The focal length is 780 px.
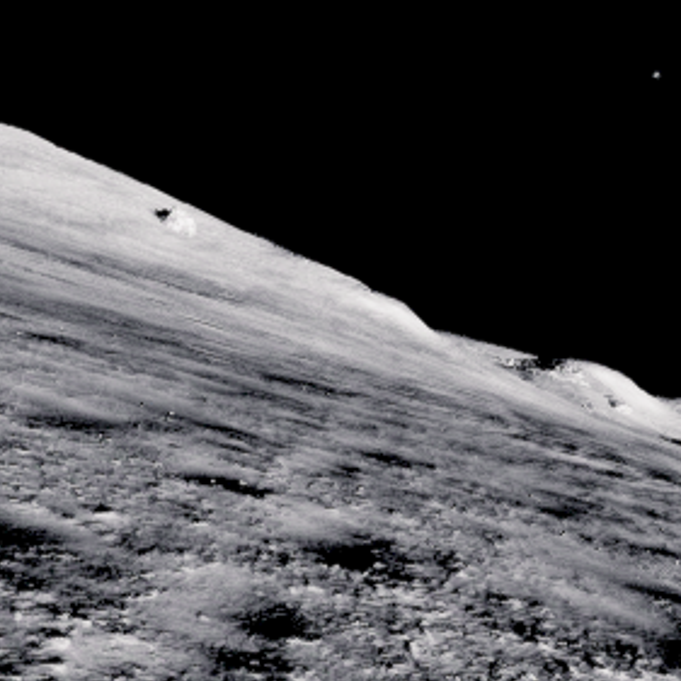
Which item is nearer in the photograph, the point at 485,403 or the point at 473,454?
the point at 473,454

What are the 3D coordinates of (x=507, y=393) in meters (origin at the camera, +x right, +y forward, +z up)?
(11.34, 55.92, -3.79)

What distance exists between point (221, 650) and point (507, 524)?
4.90 meters

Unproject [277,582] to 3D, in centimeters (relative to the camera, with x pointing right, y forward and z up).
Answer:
(-31, 357, -112)

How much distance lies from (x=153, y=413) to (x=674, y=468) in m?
29.8

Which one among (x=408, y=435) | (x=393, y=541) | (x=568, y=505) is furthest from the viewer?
(x=408, y=435)

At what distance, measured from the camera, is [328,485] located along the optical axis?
20.0ft

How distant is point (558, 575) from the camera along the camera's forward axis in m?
5.84

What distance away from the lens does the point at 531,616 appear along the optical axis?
14.9ft

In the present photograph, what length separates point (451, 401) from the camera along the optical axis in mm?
26386

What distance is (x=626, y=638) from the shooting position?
4.80m

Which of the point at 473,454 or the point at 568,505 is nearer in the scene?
the point at 568,505

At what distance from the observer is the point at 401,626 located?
11.8 feet

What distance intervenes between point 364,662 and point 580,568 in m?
3.81

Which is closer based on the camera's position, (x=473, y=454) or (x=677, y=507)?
(x=473, y=454)

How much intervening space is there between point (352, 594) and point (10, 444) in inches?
80.7

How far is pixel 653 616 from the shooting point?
18.4 ft

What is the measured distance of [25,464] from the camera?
3940 mm

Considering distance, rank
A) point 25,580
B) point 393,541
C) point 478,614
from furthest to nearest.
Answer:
point 393,541 → point 478,614 → point 25,580

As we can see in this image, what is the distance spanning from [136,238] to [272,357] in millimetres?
47426

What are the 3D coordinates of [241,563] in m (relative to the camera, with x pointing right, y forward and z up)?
(-0.49, 3.65, -1.06)

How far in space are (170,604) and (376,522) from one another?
2.73 meters

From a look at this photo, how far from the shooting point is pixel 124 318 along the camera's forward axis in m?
15.1
